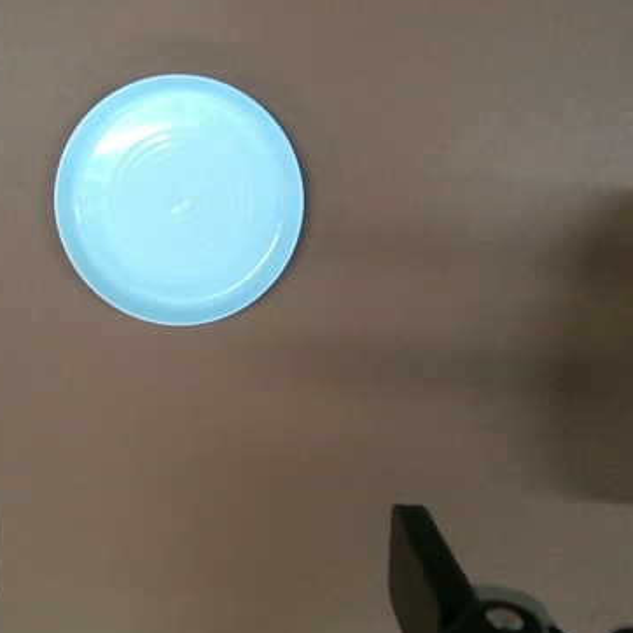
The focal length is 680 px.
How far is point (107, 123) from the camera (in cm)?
50.6
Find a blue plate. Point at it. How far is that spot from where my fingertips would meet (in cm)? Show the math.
Where the fingertips would meet: pixel (190, 543), depth ≈ 16.4 cm
Blue plate: pixel (179, 224), depth ≈ 52.2 cm
Forward = object depth − fingertip depth = 52.2 − 16.4 = 35.8 cm
Right of the fingertips ≈ -3.1 cm
Down from the fingertips ≈ -11.0 cm
Total distance = √(forward² + right² + down²) = √(35.8² + (-3.1)² + (-11.0)²) = 37.6 cm
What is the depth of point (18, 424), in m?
0.556
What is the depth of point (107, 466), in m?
0.561
